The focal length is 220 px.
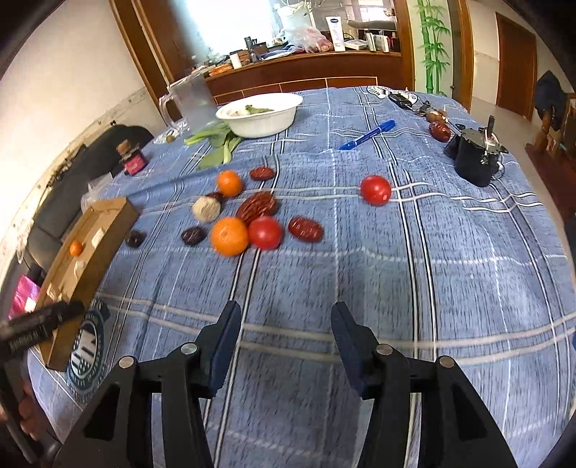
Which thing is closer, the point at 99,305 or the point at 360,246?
the point at 360,246

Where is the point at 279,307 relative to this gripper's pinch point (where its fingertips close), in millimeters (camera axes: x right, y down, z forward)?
(-5, 10, 39)

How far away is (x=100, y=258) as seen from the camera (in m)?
0.240

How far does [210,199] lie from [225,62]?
1.137 meters

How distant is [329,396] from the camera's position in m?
0.120

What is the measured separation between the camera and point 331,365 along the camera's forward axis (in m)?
0.132

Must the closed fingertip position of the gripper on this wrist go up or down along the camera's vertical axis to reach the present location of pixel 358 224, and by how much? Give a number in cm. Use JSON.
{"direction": "up", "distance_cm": 5.8}

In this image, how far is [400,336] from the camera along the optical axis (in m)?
0.131

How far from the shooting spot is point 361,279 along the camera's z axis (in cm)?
16.3

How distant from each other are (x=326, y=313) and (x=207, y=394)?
0.111 m

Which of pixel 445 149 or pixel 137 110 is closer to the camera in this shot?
pixel 445 149

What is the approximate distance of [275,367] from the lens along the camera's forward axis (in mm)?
140

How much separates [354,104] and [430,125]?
0.539 ft

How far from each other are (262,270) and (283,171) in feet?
0.476

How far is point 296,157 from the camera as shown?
0.264 m

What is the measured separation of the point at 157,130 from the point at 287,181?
1.626 m

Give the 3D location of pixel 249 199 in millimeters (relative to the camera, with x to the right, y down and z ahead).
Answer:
(-35, -49, 218)

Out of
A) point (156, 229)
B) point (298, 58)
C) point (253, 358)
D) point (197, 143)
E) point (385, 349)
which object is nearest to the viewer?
point (385, 349)

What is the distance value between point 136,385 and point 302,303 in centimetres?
13.1

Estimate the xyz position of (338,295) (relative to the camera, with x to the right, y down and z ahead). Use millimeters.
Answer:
(41, 36, 162)

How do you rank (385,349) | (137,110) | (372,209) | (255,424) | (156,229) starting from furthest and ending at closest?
(137,110) > (156,229) > (372,209) > (255,424) > (385,349)

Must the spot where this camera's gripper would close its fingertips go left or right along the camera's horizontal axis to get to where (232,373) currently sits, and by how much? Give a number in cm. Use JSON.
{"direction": "left", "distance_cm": 4.0}

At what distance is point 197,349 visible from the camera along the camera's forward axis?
2.84 inches

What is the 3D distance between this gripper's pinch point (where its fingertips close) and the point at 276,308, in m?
0.041

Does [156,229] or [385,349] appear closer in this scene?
[385,349]

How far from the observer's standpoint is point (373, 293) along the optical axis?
0.154m

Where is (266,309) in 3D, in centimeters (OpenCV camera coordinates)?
(-1.4, 4.8, 17.0)
